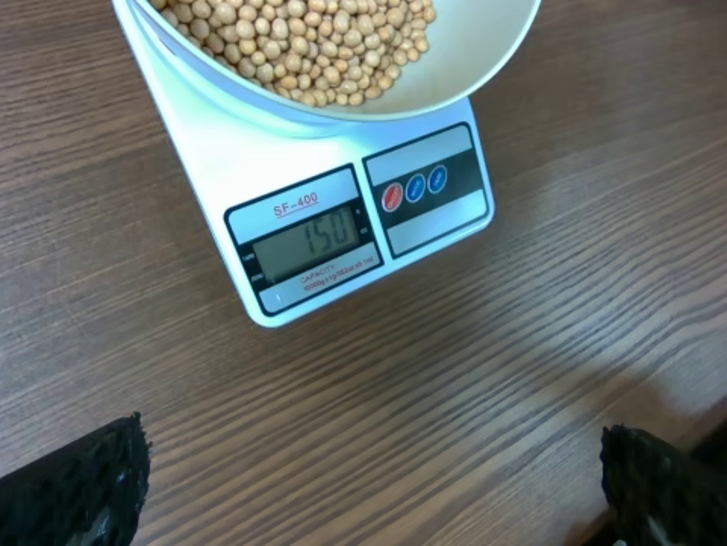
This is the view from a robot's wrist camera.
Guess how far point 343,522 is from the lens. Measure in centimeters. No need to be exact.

Point 343,522 sits about 28 cm away.

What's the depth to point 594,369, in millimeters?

Looks like 342 mm.

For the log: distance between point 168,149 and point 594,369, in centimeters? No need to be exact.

They're about 31 cm apart.

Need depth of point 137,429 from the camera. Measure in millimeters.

Its depth is about 95 mm.

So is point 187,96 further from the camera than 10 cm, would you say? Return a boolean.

true

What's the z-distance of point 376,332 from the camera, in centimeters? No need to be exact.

I'd say 28 cm.

